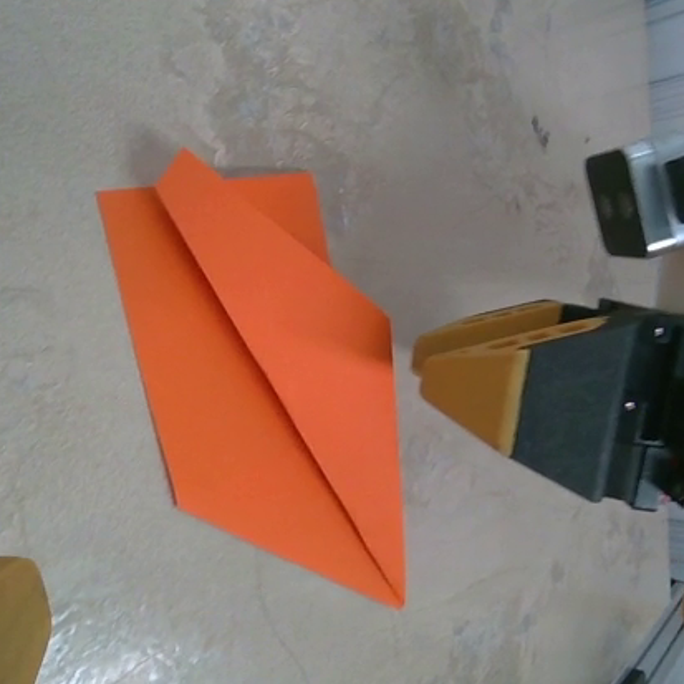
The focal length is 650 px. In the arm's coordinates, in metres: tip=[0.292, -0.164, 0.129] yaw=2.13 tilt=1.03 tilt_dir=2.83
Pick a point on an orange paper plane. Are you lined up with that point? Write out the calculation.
Orange paper plane: pixel (265, 355)
Where the gripper would land if lowered vertically: (3, 510)
Gap right in the picture ≈ 0.081 m
Gap up in the picture ≈ 0.047 m
Picture right, in the arm's axes = (cos(yaw), sin(yaw)) = (cos(2.13), sin(2.13)) = (-0.531, 0.848)
Picture up, in the arm's axes = (-sin(yaw), cos(yaw)) = (-0.848, -0.531)
Move = gap right × picture right + gap up × picture up = 0.081 × (-0.531, 0.848) + 0.047 × (-0.848, -0.531) = (-0.083, 0.044) m
New position = tip + move = (0.292, -0.164) + (-0.083, 0.044) = (0.209, -0.120) m
Length of the move = √((-0.083)² + 0.044²) = 0.094 m
Lined up (within 0.02 m)? 0.094 ≥ 0.02, so no
